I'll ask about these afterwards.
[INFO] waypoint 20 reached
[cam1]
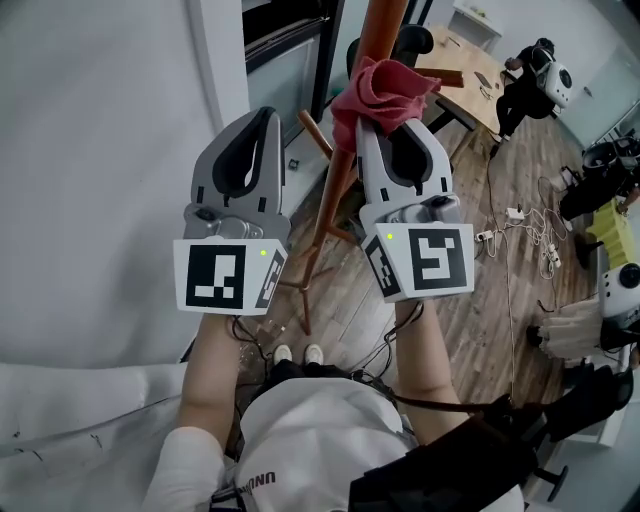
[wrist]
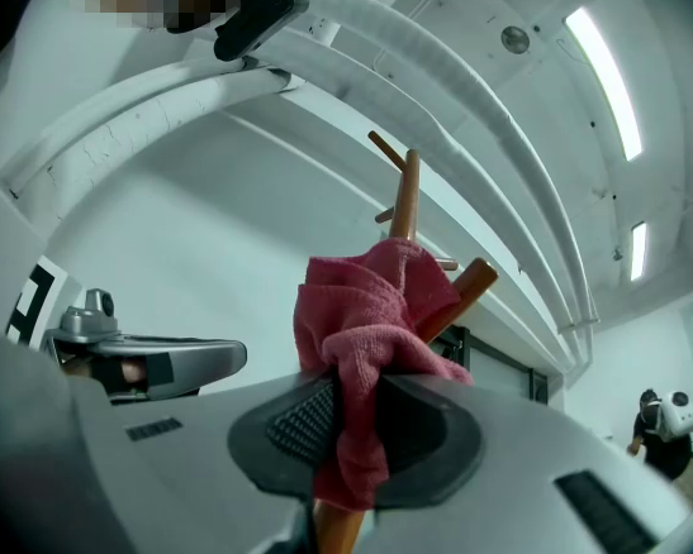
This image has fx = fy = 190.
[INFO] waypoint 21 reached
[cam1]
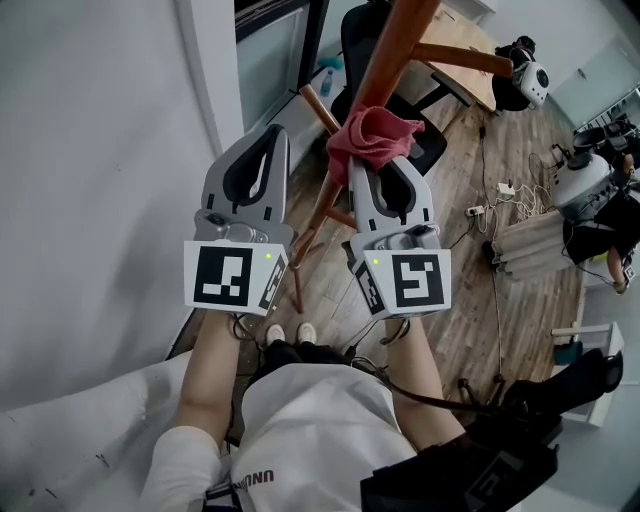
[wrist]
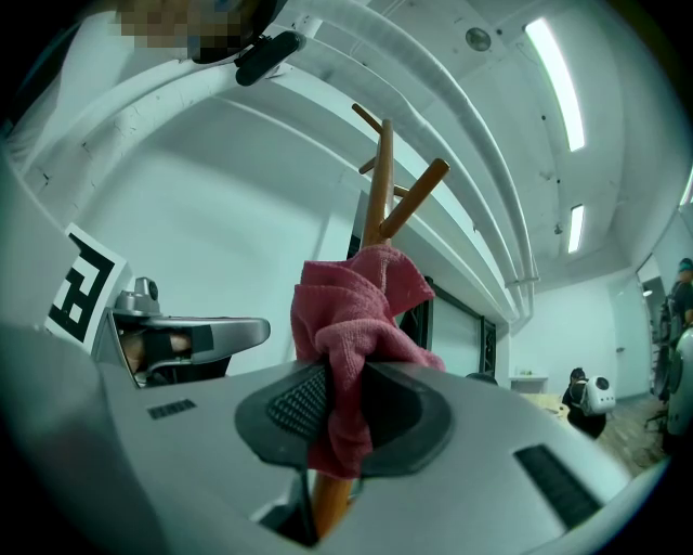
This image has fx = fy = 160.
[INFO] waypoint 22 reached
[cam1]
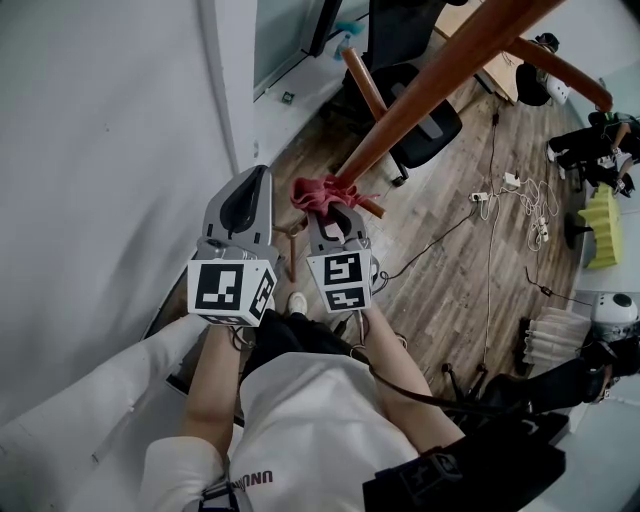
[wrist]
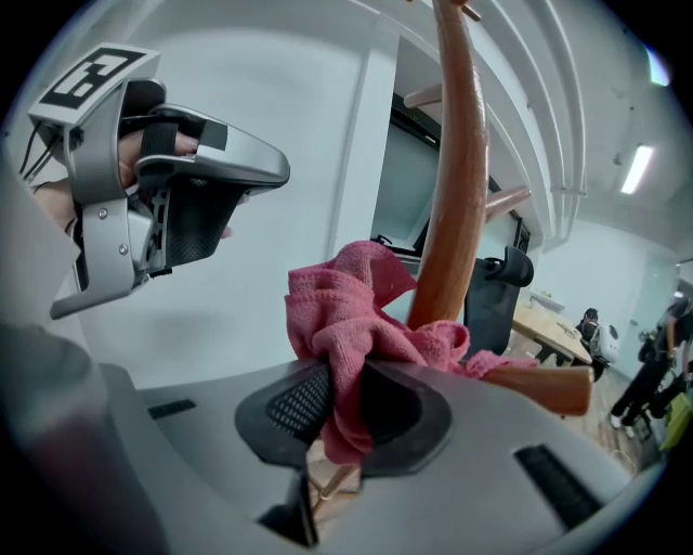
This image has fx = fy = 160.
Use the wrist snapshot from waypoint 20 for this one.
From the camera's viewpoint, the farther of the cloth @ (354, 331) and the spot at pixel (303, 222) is the spot at pixel (303, 222).
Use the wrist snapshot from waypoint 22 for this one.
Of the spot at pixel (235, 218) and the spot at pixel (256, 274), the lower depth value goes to the spot at pixel (235, 218).
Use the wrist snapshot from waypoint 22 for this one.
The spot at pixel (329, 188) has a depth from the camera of 0.358 m.
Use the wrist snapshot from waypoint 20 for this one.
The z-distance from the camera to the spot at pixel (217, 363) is 0.110 m.
